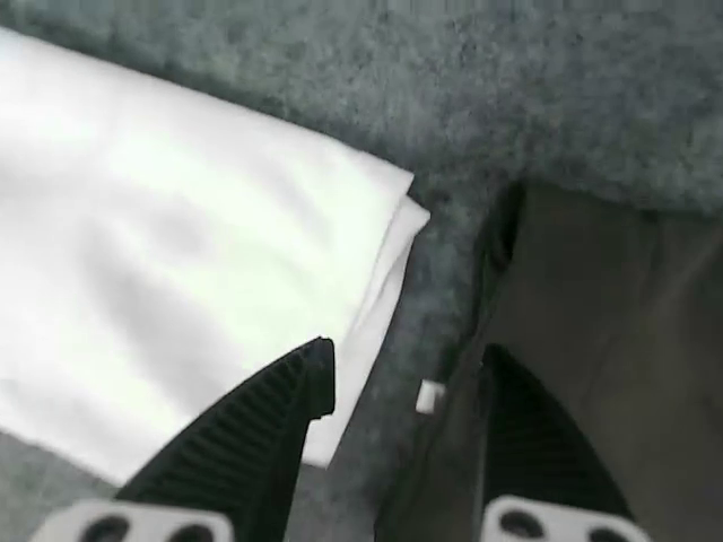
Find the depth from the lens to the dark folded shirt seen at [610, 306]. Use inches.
Depth: 6.6 in.
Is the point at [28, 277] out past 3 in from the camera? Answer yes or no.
yes
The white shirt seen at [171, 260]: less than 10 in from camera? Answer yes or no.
yes
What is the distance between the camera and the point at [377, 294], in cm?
That's 18.7 cm.
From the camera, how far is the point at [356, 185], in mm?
The depth is 172 mm.
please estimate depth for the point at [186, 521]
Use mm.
Roughly 73 mm from the viewpoint.
